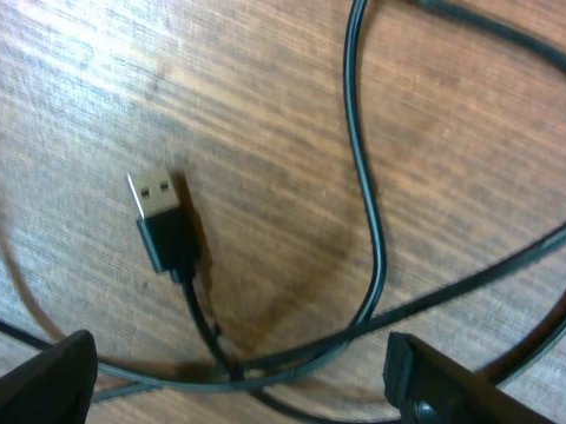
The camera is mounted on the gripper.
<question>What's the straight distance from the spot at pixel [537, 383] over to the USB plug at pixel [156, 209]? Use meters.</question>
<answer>About 0.122 m</answer>
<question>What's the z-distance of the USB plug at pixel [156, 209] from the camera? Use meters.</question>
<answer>About 0.114 m</answer>
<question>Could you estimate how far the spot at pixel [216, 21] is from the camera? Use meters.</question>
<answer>About 0.108 m</answer>
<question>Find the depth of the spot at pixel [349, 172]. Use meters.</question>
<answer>About 0.112 m</answer>
